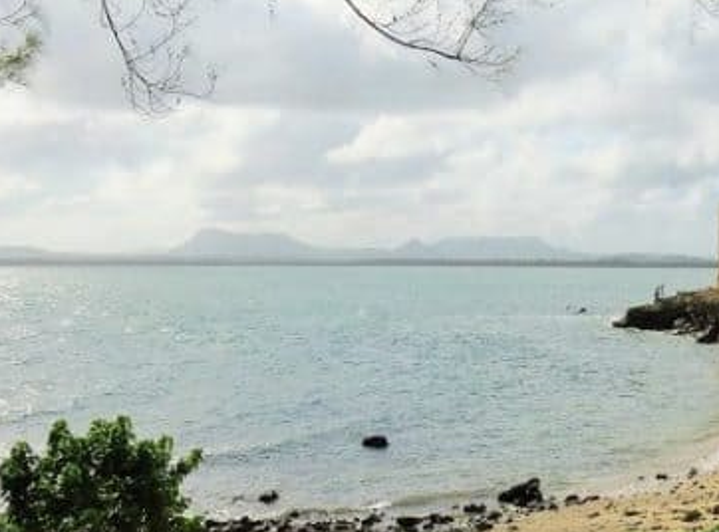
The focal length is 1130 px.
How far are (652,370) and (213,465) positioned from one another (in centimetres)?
1958

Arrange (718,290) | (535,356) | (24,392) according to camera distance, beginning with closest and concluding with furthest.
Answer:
1. (24,392)
2. (535,356)
3. (718,290)

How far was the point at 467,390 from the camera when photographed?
36247 mm

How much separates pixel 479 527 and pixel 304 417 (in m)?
13.6

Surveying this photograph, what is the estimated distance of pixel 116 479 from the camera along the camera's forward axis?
30.2ft

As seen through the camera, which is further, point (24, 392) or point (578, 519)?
point (24, 392)

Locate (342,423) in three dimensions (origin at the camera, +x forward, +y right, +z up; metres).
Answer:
(30.12, -0.42, -4.15)

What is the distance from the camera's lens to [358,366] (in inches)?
1782

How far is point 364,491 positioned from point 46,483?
43.7 feet

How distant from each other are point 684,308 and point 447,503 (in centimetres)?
4037

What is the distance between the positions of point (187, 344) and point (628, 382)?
27.4 metres

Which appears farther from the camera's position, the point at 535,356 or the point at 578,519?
the point at 535,356

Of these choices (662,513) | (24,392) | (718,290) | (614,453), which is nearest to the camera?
(662,513)

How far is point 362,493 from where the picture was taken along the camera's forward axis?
861 inches

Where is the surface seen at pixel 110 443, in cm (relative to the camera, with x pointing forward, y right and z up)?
(927, -198, -141)

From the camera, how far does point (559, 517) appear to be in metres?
18.0

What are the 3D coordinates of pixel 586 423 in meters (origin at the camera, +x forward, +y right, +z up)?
(28.36, 5.75, -3.98)

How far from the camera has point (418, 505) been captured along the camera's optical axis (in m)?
20.6

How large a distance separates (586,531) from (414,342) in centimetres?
4115

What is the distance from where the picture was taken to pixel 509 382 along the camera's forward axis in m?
38.1

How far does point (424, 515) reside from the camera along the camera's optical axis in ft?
64.4

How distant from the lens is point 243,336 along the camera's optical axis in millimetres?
62297

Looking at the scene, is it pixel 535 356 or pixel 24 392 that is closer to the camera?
pixel 24 392
